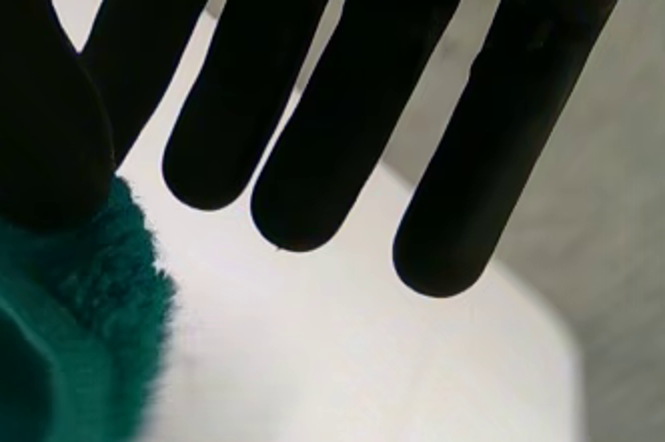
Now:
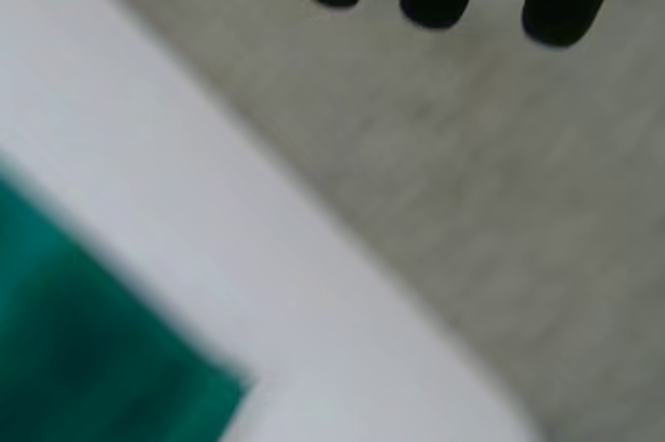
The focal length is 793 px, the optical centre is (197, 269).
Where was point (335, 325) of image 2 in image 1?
[381, 249]
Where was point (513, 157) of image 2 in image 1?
hidden
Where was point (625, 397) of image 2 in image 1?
[650, 297]
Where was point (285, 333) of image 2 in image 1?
[339, 257]
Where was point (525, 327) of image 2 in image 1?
[554, 240]
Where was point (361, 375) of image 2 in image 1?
[408, 290]
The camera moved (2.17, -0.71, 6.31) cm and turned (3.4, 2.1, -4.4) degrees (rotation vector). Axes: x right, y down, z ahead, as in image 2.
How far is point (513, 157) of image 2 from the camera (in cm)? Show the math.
Same point in image 1: hidden, so can't triangulate
Estimated depth ≈ 55.6 cm
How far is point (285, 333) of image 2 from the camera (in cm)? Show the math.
Same point in image 1: (339, 257)
Lens distortion: small
Corrected for the turn = (339, 257) rotated by (-3.4, -2.1, 4.4) degrees = (308, 314)
Shift in x = 308 − 285 = 23 px
Pixels from centre = 308 − 197 = 111 px
Depth = (focal length × move right − pixels from centre × move ahead) / shift = (793 × 2.17 − 111 × 6.31) / 23 = (1720.81 − 700.41) / 23 = 1020.4 / 23 = 44.4 cm
